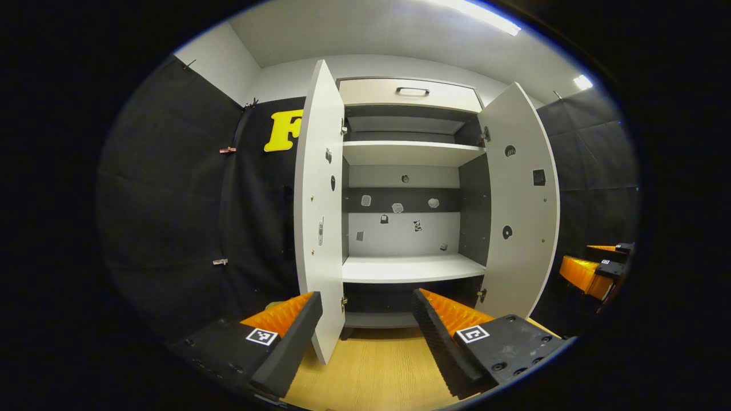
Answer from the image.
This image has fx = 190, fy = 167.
Is the dark handle at (412, 89) more distant from the camera than 770 millimeters?
(A) No
(B) Yes
A
Measured from the camera, is the white shoe cabinet at (408, 268) farther than the surface at (300, 245)?
(A) No
(B) Yes
B
distance from camera to the surface at (498, 190)?
(A) 198 millimeters
(B) 416 millimeters
B
